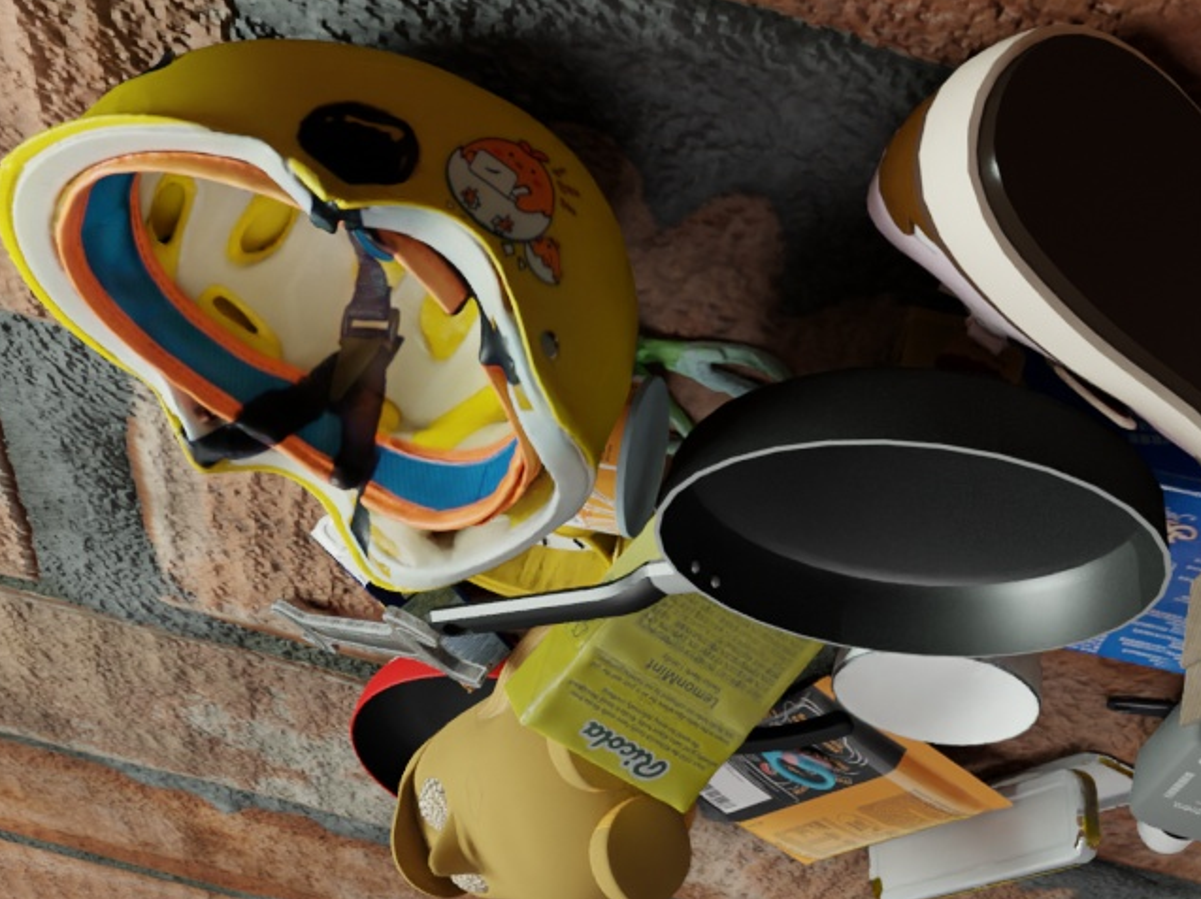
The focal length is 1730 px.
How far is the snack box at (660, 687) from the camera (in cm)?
88.6
